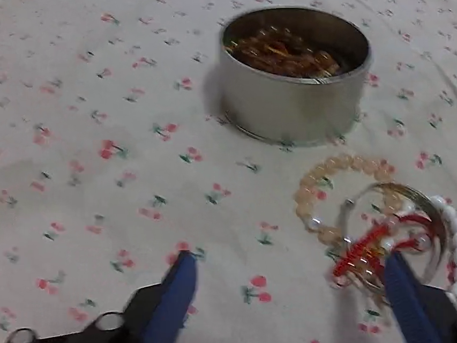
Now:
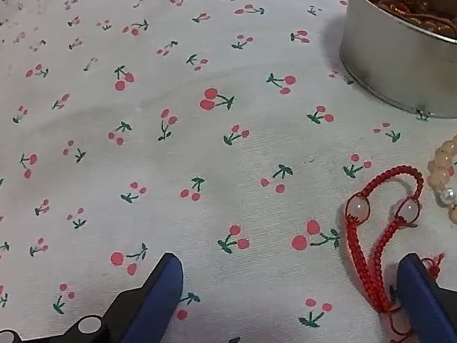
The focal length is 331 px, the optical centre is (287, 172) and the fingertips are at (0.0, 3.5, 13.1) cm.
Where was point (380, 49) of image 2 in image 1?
[242, 93]
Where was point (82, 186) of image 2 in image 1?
[15, 228]
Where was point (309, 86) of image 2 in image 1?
[186, 132]
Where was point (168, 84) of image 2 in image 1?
[76, 138]
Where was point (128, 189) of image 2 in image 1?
[50, 229]
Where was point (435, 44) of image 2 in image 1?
[283, 85]
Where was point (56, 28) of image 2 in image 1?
out of view
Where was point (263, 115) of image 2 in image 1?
[147, 161]
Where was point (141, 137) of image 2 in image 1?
[57, 185]
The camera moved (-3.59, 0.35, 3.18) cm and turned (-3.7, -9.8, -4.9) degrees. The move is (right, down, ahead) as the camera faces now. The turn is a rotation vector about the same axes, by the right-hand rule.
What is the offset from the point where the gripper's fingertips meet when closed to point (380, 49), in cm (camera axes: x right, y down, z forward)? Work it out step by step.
Match in image 1: (242, 93)
Lens distortion: too large to triangulate
Estimated depth ≈ 15.0 cm
Right of the camera ≈ 4.6 cm
Down from the camera ≈ -6.0 cm
Offset = (right, down, depth) - fingertips = (4.6, -6.0, 15.0) - (0.0, 3.5, 13.1) = (4.6, -9.5, 1.9) cm
Would closing now pinch that exact spot? no
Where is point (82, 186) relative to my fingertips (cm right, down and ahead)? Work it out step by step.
Match in image 1: (15, 228)
Lens distortion: too large to triangulate
Estimated depth ≈ 14.6 cm
Right of the camera ≈ -10.5 cm
Down from the camera ≈ 0.7 cm
Offset = (right, down, depth) - fingertips = (-10.5, 0.7, 14.6) - (0.0, 3.5, 13.1) = (-10.5, -2.8, 1.5) cm
Would closing now pinch that exact spot? no
